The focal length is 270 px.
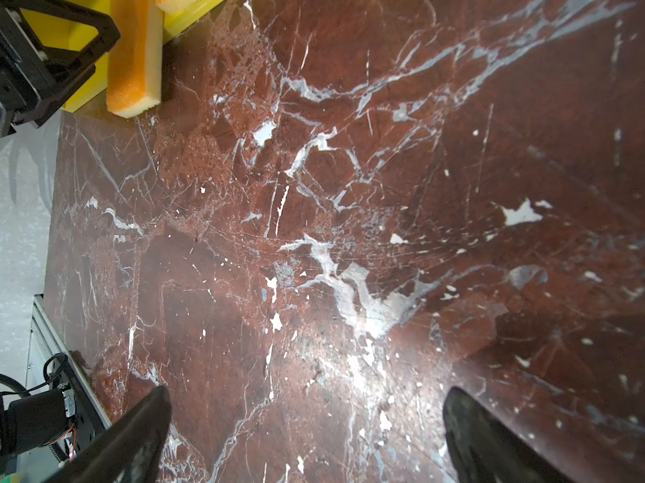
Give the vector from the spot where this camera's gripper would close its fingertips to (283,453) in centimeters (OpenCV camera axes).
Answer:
(-1.8, 7.8, 8.1)

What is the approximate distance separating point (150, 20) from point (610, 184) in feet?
1.086

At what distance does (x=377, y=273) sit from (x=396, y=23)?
0.123 m

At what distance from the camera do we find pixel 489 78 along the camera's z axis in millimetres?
123

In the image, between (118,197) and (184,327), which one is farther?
(118,197)

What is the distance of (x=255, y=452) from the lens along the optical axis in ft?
0.616

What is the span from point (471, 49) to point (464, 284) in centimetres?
9.8

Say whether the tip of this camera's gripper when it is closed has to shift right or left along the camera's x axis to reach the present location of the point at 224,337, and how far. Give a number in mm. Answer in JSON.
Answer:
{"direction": "left", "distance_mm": 70}

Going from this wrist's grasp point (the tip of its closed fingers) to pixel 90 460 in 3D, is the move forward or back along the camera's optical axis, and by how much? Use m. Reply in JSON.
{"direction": "back", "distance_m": 0.034}

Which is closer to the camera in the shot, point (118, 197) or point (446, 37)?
point (446, 37)

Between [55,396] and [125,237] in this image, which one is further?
[55,396]

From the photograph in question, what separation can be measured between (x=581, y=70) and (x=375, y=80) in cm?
8.2

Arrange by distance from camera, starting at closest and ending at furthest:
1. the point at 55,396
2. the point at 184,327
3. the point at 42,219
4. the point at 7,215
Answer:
the point at 184,327 < the point at 55,396 < the point at 7,215 < the point at 42,219

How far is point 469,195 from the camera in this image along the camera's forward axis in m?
0.125

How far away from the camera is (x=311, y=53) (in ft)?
0.567

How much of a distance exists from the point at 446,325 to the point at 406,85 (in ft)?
0.365

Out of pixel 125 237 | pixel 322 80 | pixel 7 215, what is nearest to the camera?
pixel 322 80

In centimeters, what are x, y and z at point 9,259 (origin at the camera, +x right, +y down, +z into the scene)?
(-62.8, 3.3, 50.0)

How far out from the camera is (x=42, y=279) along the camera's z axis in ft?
1.801

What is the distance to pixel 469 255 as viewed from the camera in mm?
125

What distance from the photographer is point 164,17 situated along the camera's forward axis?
243 mm

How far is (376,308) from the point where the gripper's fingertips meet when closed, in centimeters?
6.6

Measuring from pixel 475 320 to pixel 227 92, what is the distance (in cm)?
22.4

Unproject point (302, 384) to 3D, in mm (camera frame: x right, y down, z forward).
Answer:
(-13, 84, 168)

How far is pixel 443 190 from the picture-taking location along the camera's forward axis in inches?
5.15

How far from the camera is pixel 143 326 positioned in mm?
279

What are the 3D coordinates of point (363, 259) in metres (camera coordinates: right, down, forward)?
(0.021, 0.009, 0.150)
